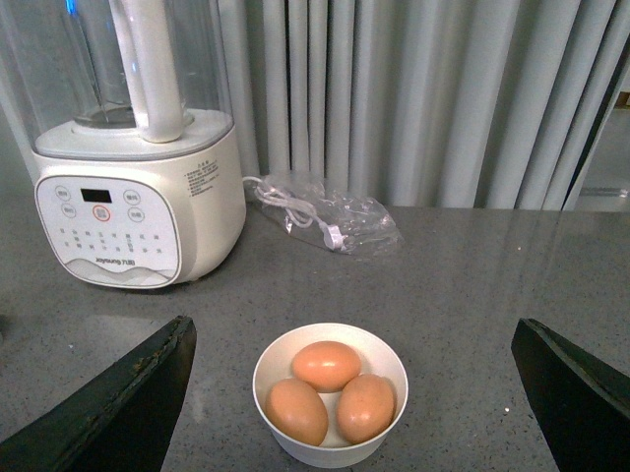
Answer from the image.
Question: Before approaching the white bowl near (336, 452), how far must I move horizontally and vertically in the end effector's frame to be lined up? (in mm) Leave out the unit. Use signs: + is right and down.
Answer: 5, 180

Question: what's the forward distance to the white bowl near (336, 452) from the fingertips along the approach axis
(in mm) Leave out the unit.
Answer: 76

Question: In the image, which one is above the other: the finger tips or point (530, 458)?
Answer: the finger tips

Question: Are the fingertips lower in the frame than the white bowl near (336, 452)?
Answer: no

